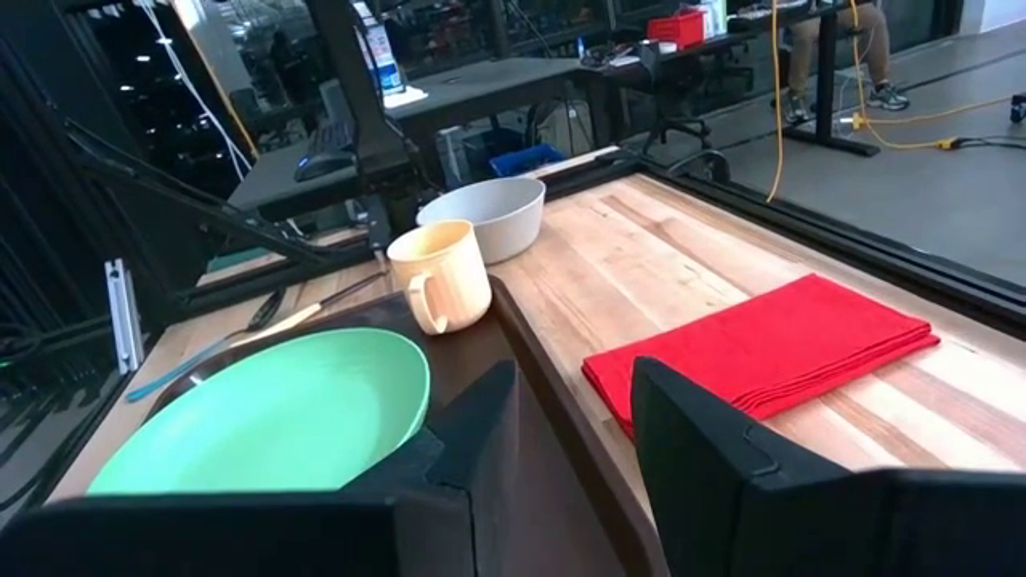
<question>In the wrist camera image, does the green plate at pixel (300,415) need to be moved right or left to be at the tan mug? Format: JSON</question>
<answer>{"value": "right"}</answer>
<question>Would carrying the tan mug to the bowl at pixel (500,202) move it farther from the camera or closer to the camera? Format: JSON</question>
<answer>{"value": "farther"}</answer>
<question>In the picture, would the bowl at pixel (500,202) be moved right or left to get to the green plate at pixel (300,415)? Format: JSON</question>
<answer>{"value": "left"}</answer>
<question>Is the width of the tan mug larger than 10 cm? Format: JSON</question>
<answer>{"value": false}</answer>
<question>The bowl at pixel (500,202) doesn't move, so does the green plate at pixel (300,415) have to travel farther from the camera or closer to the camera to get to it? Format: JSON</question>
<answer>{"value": "farther"}</answer>
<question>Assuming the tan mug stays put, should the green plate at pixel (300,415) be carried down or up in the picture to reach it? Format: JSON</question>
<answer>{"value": "up"}</answer>
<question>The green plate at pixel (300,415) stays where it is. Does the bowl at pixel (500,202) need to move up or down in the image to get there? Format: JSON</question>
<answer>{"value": "down"}</answer>
